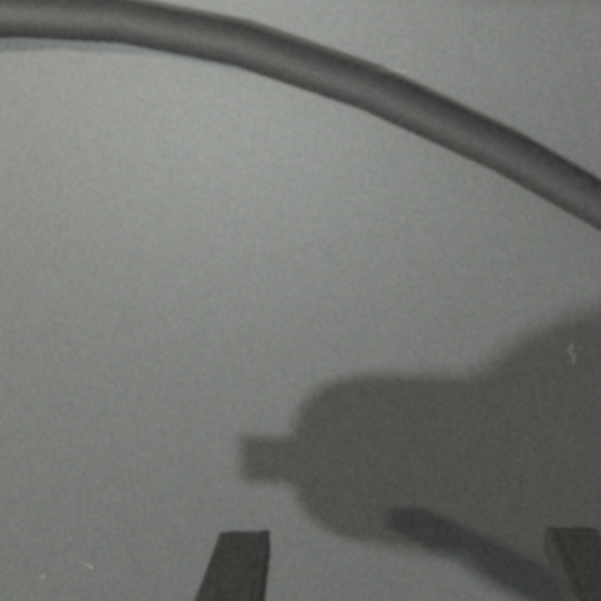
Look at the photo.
For alignment with point column 26, row 519, is a left correction of the hand required? (yes/no)
Answer: Yes.
what's the forward distance to point column 26, row 519 from the fingertips along the gripper's axis
A rough figure will do.
Answer: 3 centimeters.
